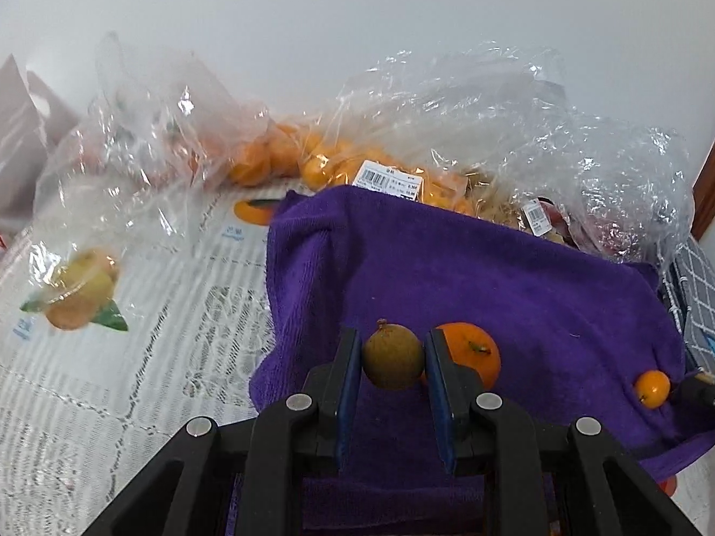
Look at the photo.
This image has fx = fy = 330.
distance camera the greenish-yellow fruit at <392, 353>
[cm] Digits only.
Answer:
10.7
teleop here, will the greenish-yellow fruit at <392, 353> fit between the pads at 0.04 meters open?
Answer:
yes
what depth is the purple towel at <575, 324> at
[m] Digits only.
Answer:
0.237
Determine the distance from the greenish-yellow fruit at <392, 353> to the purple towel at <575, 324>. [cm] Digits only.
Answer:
20.0
